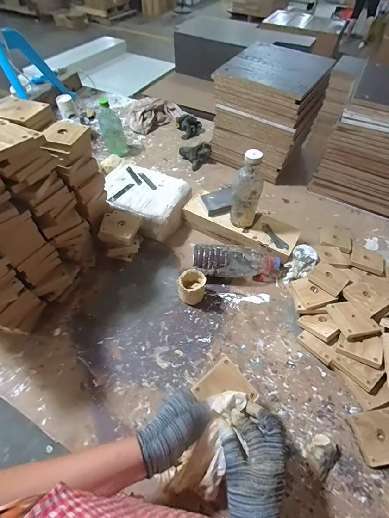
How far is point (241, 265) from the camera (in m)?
0.662
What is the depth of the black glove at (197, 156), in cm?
100.8
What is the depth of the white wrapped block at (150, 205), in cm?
81.2
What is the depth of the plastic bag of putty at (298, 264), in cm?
70.2
